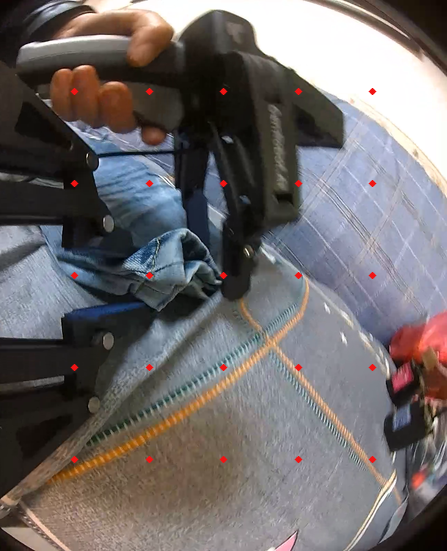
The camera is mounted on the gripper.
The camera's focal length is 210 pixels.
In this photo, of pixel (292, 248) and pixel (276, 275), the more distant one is pixel (292, 248).
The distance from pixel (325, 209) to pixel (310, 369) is 28.8 centimeters.
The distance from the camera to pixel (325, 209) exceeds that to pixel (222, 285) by 17.3 centimeters.
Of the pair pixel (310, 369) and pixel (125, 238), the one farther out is pixel (310, 369).
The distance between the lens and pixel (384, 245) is 28.2 centimeters.
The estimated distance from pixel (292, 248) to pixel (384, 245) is 18.7 centimeters.
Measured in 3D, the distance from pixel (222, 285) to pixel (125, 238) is 7.1 centimeters.
